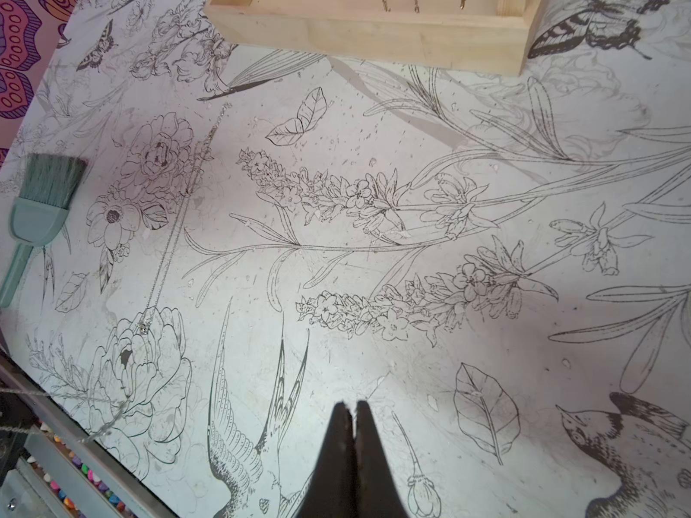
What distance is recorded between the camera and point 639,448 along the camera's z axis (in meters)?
0.143

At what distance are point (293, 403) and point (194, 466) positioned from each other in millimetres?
98

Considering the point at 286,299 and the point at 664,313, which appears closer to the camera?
the point at 664,313

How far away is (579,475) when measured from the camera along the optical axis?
14.9cm

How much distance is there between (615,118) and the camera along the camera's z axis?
174 millimetres

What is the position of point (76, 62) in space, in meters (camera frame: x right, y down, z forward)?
(-0.417, -0.284, 0.451)

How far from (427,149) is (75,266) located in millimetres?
405

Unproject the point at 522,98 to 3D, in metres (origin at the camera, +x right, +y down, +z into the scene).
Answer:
(0.122, -0.103, 0.196)

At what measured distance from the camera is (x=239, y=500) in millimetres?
213

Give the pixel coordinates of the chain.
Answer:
[167, 251]

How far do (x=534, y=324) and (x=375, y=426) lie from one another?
13.2 cm

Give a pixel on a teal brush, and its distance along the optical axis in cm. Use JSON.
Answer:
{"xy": [39, 211], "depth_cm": 38.2}

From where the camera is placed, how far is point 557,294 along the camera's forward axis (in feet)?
0.550

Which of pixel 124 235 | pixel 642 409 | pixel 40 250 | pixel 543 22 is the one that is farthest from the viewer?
pixel 40 250

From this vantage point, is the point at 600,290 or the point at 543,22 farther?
the point at 543,22

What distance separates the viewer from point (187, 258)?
28.0 centimetres

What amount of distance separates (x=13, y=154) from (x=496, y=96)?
0.684 meters

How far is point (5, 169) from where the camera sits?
18.20 inches

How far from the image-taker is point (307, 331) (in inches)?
8.67
